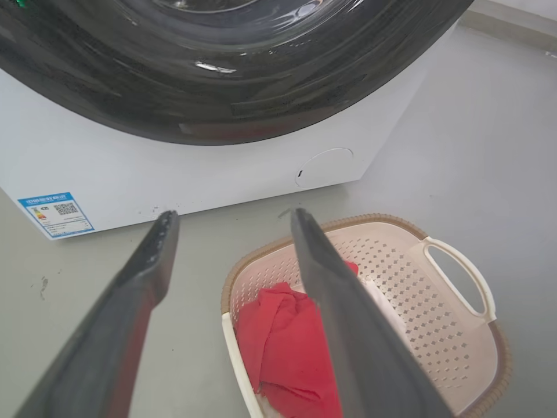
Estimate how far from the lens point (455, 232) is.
It's about 62cm away.
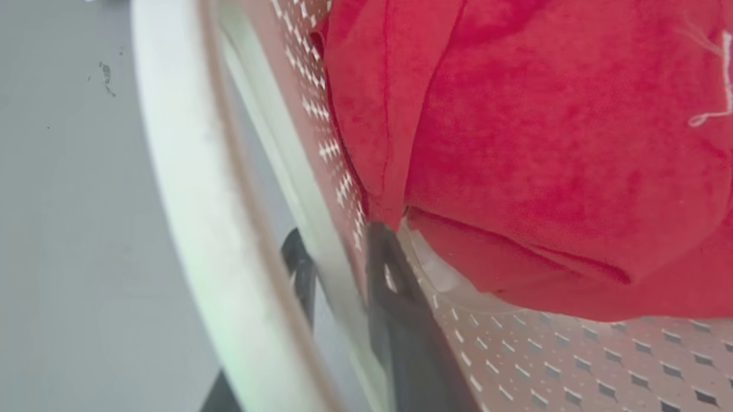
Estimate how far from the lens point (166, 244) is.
It's about 48cm away.
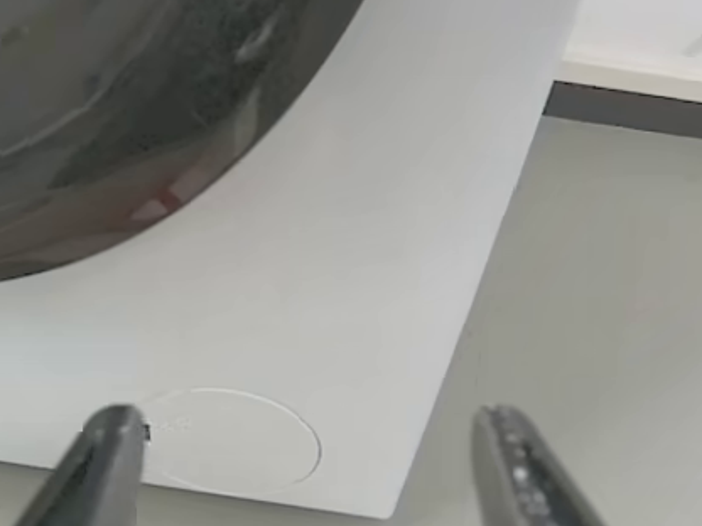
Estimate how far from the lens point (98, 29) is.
It's about 28cm away.
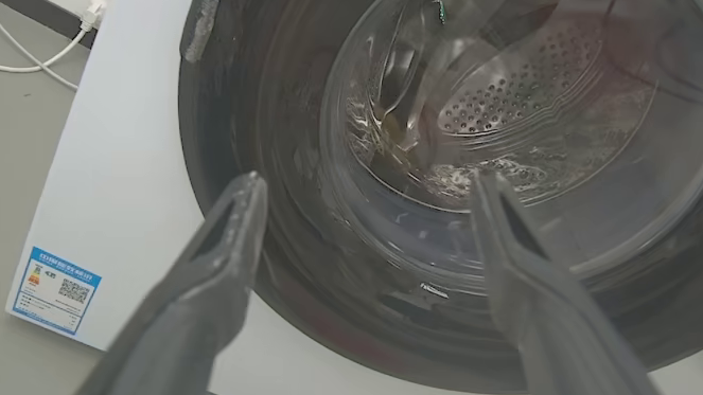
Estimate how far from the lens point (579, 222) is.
It's about 47cm away.
